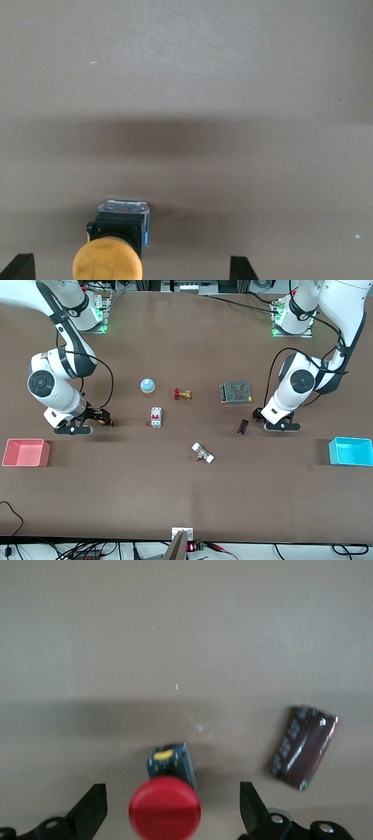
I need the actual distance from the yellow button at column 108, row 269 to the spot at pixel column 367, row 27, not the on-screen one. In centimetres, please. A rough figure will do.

23 centimeters.

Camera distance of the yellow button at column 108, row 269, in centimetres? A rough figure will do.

17 centimeters.

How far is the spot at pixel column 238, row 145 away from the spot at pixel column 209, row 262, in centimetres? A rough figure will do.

9 centimeters.

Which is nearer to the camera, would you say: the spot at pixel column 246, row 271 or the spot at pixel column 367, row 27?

The spot at pixel column 246, row 271.

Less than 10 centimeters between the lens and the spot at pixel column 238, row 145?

Nope.

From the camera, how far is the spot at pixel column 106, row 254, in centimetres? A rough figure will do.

17 centimeters.

